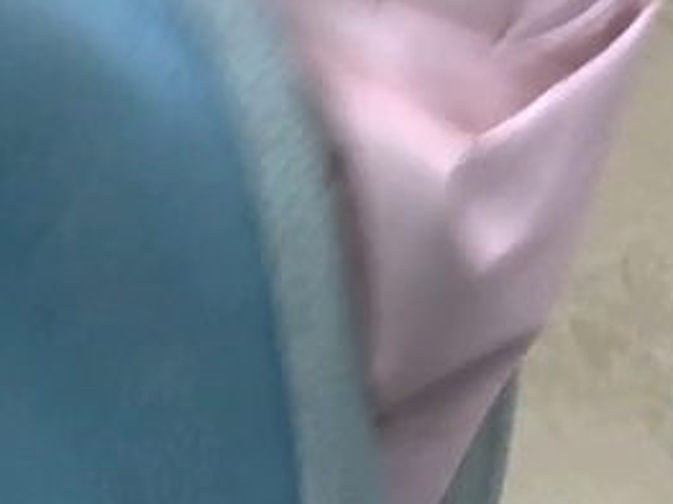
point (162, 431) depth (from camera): 0.097 m
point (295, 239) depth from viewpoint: 0.088 m
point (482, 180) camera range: 0.092 m
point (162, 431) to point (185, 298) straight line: 0.014 m
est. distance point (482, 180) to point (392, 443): 0.026 m
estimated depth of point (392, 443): 0.101 m
